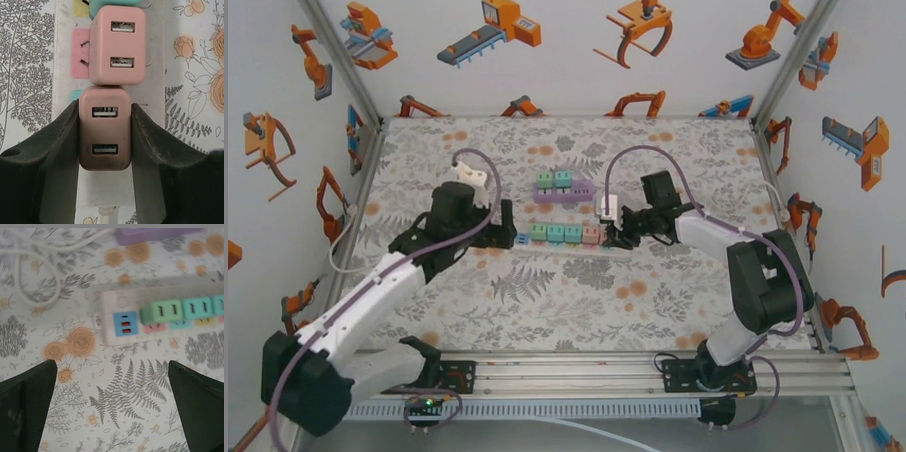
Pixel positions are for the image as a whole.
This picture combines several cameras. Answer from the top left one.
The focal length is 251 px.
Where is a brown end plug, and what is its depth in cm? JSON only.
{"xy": [105, 140], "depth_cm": 12.2}
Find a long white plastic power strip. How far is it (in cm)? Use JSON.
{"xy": [155, 20], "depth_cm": 18.0}
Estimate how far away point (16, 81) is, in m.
0.192
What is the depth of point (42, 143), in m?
0.084
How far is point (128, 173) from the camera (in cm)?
16.7
